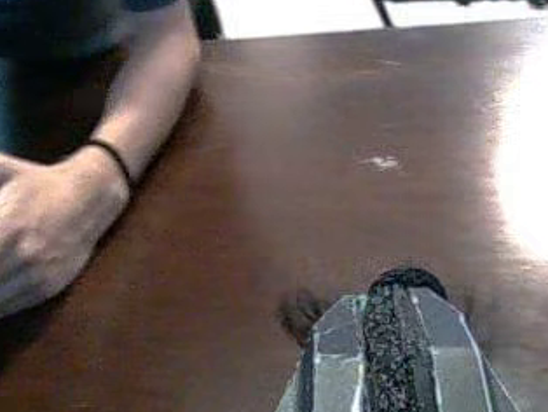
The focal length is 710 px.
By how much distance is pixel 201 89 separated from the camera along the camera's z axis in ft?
2.246

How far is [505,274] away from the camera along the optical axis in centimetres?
36.6

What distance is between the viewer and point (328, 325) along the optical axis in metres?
0.093

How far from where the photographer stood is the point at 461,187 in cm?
44.5

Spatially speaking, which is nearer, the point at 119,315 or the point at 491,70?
the point at 119,315

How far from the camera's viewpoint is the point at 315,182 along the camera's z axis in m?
0.496

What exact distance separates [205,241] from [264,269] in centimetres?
5.8

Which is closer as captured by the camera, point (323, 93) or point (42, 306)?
point (42, 306)

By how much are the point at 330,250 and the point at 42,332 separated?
178mm

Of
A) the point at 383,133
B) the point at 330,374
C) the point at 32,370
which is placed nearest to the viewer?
the point at 330,374

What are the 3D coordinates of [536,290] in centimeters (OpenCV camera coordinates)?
(13.1, 4.2, 34.9)

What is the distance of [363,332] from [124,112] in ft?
1.620

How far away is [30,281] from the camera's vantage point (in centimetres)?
43.6

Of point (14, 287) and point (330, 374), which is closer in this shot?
point (330, 374)

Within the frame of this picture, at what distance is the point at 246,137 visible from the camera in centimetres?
58.1

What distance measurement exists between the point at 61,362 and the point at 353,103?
313mm

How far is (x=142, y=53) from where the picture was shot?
62.8cm

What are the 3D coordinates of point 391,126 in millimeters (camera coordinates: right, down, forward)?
(89, -60, 537)

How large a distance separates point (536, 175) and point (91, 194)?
286 mm

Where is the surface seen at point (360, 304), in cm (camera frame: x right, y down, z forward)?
(1.2, 1.4, 9.6)

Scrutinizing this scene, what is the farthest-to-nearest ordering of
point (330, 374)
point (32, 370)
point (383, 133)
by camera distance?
point (383, 133), point (32, 370), point (330, 374)

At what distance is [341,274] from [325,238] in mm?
41

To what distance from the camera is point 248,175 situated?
0.528 m
